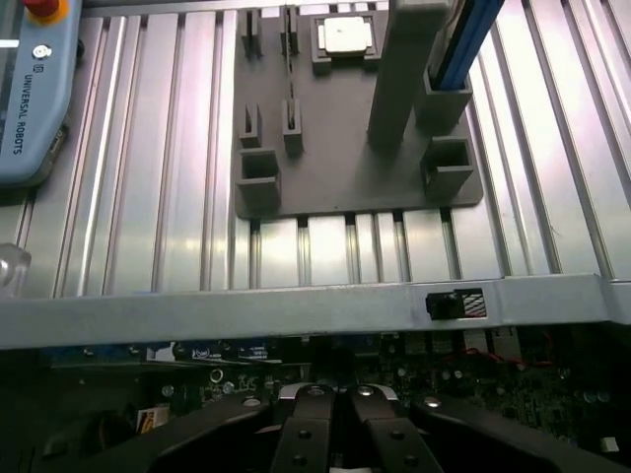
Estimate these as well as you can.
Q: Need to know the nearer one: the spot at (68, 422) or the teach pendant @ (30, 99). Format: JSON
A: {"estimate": "spot at (68, 422)"}
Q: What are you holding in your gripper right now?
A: Nothing that can be seen
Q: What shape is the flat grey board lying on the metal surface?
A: Roughly rectangular, with rounded corners
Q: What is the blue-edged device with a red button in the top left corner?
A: It is a Universal Robots teach pendant.
